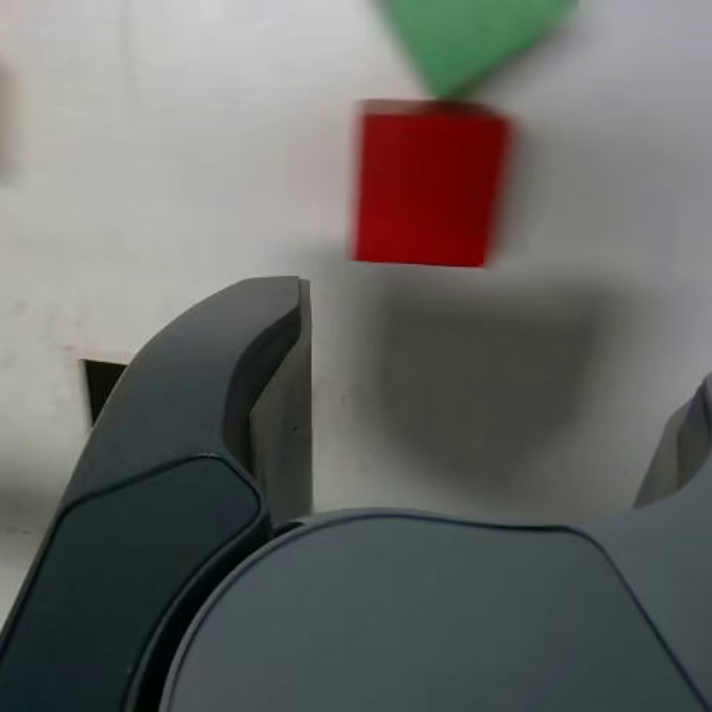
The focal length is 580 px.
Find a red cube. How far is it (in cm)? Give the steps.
Position in the image: (433, 156)
Opposite edges: (360, 178), (502, 187)
Span in pixels = √((502 - 360)² + (187 - 178)²) = 142 px
Real span ≈ 3.7 cm
Distance from the camera = focal length × real span / span in pixels = 580 × 3.7 / 142 = 15.1 cm
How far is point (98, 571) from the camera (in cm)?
6.5
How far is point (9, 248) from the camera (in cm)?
22.0
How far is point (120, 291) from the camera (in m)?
0.22
